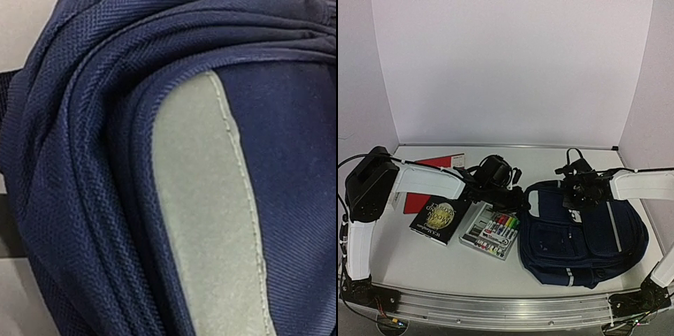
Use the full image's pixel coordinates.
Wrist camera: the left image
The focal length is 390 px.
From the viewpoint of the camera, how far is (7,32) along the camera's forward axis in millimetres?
146

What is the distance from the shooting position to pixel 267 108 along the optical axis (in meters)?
0.110

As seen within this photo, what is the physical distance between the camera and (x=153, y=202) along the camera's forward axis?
79mm

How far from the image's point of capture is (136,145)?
0.080 meters

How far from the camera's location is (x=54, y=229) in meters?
0.081

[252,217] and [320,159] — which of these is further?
[320,159]

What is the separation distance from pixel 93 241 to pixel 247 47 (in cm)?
6.8

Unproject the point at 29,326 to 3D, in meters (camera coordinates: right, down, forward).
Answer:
(-0.040, 0.045, 0.102)

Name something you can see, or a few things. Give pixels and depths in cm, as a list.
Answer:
- bag [266,144]: 10.7 cm

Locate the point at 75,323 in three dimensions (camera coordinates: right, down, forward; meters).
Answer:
(-0.024, 0.039, 0.091)

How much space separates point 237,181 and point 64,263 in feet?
0.149

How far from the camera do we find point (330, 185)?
0.449 feet

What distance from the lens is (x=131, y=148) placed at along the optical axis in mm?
80

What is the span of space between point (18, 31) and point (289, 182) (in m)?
0.122

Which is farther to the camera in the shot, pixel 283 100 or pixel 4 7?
pixel 4 7

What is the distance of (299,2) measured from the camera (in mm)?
148

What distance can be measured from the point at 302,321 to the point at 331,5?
0.617ft

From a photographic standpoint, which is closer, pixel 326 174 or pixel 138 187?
pixel 138 187
